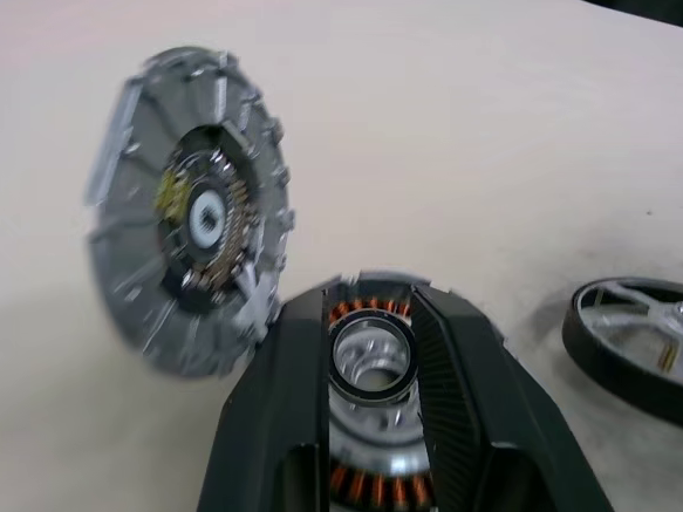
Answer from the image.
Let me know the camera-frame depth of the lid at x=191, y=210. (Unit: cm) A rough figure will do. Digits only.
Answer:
13
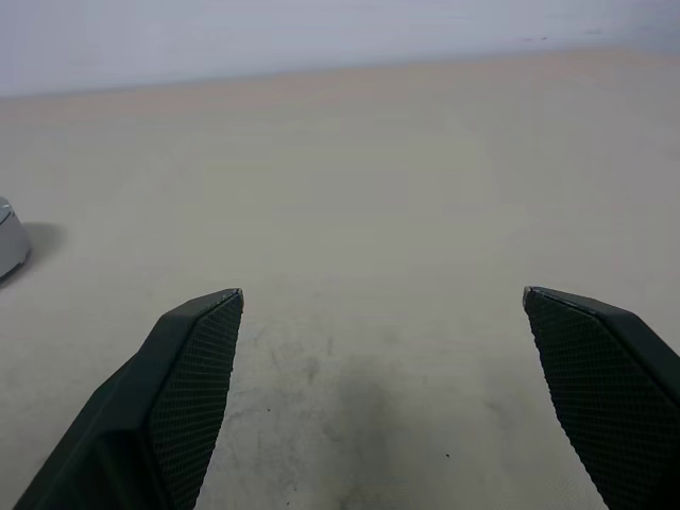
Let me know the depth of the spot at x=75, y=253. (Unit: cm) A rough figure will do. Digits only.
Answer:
23
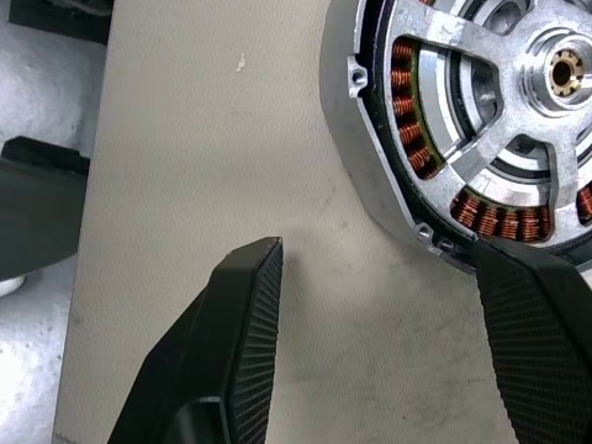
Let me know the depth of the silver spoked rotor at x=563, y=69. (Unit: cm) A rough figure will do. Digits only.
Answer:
10
